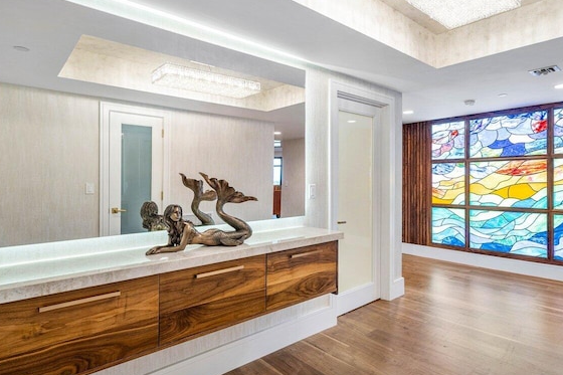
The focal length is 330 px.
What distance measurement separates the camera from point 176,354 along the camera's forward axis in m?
2.18

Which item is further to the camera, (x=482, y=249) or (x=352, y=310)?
(x=482, y=249)

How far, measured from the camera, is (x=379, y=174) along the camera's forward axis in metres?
3.72

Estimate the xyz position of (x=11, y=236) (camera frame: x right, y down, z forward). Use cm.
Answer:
(-130, 24, 163)

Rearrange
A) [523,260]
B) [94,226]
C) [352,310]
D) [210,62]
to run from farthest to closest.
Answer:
[523,260], [352,310], [210,62], [94,226]

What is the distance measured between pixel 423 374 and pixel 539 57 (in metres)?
2.66

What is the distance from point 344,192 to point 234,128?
4.76ft

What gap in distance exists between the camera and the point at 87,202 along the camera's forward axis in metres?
1.83

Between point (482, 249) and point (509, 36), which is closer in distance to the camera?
point (509, 36)

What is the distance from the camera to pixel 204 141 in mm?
2243

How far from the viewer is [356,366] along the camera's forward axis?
2394 mm

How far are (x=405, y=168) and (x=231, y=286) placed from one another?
5056 millimetres

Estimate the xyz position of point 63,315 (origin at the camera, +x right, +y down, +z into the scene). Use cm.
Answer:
(-90, 53, 140)

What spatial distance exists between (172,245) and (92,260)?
0.39m

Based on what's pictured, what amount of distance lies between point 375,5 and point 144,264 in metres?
2.26

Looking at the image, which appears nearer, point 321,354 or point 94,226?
point 94,226

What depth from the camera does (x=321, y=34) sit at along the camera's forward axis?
7.23ft

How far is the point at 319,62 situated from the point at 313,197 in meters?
1.16

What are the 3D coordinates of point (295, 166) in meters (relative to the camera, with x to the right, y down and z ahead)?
(0.12, -0.18, 2.79)

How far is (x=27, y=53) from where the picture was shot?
1.69 meters

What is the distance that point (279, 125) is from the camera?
2.68 m

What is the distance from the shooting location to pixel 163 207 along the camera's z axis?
207cm

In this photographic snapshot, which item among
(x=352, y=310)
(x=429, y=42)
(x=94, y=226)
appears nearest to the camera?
(x=94, y=226)
